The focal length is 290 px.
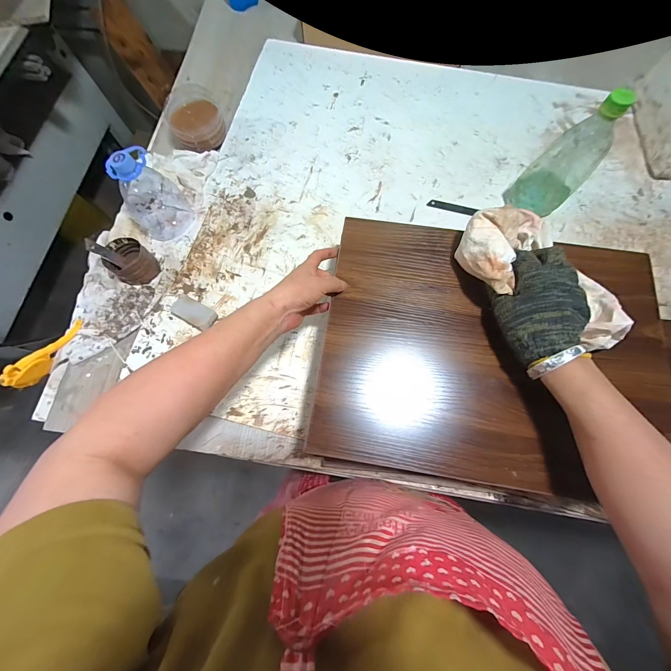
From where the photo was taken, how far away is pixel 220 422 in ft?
1.467

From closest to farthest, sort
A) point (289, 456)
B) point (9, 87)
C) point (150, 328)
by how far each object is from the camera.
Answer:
point (289, 456) → point (150, 328) → point (9, 87)

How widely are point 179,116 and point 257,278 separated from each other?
0.368 meters

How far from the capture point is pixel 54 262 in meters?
1.299

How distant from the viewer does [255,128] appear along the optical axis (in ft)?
1.990

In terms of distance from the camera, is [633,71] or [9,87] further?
[9,87]

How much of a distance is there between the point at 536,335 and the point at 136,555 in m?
0.388

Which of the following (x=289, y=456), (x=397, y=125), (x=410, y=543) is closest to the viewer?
(x=410, y=543)

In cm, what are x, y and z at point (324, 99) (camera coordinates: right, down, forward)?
(-2.4, -51.5, 63.1)

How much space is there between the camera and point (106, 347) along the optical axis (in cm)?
48.6

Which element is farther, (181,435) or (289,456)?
(289,456)

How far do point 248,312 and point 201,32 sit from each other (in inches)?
33.30

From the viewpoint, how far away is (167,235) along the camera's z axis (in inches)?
21.32

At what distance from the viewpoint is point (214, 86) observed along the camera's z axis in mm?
669

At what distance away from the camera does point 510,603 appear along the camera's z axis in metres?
0.167

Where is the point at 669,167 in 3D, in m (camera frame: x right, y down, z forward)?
(0.624, -0.314, 0.539)

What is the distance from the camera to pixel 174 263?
51.9 cm

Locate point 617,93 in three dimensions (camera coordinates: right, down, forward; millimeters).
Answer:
(368, -316, 377)

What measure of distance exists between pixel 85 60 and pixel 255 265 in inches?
62.40

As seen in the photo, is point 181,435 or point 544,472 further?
point 544,472

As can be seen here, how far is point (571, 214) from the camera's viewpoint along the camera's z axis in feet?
1.793

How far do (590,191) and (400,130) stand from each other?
0.390m

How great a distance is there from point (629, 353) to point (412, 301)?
0.302m
